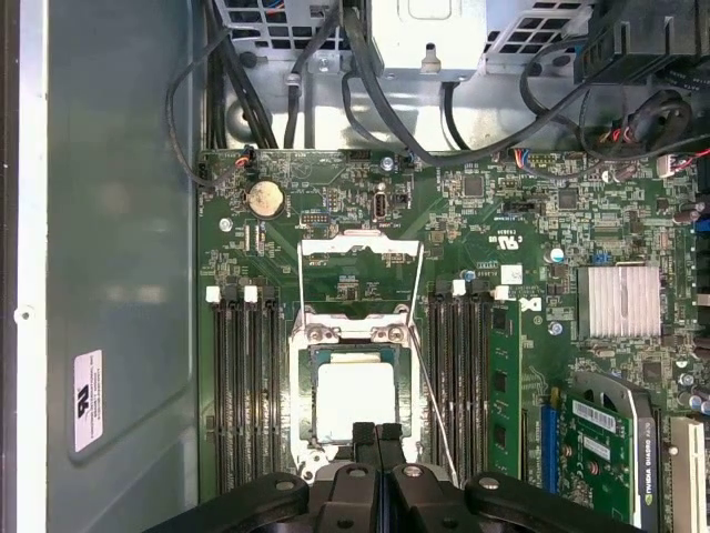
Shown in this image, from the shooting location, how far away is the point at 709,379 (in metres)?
0.268

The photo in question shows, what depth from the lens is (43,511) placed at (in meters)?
0.105

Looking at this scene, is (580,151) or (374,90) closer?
(374,90)

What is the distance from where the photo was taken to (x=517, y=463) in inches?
8.98

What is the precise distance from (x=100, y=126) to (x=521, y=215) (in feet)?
0.726

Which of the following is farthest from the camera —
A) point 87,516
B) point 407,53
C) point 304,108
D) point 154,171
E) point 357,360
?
point 304,108

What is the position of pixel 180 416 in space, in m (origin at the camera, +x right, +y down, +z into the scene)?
(-0.090, 0.076, 0.228)

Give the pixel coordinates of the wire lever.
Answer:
[432,404]

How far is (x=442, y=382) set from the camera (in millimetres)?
258

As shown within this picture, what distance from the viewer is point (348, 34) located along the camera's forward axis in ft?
0.628

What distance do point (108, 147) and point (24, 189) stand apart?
2.29 inches

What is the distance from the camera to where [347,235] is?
10.08 inches

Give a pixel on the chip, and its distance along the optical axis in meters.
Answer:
[355,402], 0.249 meters

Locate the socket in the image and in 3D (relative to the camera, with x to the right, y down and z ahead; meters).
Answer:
(315, 360), at (-0.021, 0.051, 0.252)

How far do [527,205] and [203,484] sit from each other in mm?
247

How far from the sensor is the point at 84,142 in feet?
0.464

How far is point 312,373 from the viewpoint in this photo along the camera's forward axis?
0.829 ft

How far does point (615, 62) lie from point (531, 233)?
98 millimetres

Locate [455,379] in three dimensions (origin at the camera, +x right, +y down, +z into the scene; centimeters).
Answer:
(6.0, 6.3, 25.6)

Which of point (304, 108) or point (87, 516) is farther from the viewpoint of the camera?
point (304, 108)
